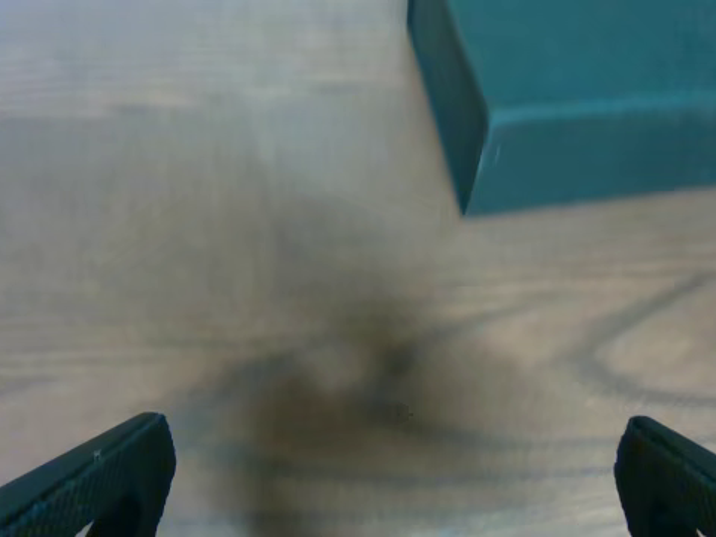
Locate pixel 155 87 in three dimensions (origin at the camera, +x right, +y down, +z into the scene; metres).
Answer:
(-0.140, -0.126, 0.345)

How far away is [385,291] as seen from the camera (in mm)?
264

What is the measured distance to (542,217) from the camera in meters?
0.285

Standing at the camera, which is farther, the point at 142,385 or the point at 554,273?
the point at 554,273

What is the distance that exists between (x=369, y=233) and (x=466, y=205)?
0.058m

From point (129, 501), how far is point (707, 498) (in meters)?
0.091

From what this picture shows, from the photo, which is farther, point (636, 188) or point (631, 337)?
point (636, 188)

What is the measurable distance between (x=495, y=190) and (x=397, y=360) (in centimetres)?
10.7

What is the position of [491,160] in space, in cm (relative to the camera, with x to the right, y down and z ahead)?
(6.7, -5.4, 23.9)

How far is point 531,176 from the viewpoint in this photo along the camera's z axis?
0.841ft

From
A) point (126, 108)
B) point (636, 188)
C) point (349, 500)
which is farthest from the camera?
point (126, 108)

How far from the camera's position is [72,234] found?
0.287 metres

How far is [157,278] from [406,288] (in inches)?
5.37

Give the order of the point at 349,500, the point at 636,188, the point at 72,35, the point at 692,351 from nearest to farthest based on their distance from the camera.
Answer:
the point at 349,500 < the point at 692,351 < the point at 636,188 < the point at 72,35

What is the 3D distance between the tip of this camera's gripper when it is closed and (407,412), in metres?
0.144

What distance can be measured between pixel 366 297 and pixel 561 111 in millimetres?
134

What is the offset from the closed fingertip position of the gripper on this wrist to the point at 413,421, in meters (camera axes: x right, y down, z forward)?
(0.021, 0.039, 0.136)

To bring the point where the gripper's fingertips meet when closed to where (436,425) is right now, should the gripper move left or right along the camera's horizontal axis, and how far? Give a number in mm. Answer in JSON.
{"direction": "right", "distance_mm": 32}

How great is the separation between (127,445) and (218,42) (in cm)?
35.3

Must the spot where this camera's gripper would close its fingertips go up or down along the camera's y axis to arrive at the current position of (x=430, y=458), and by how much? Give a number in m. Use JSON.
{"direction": "down", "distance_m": 0.055}

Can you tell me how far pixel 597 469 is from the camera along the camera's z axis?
21.7 centimetres

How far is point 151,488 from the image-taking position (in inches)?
3.58

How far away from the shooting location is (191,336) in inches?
10.05

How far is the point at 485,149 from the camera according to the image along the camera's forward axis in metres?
0.232

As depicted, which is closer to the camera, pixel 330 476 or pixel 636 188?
pixel 330 476

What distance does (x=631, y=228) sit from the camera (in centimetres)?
28.0

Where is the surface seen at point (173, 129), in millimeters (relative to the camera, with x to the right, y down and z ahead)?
(-120, -92, 326)
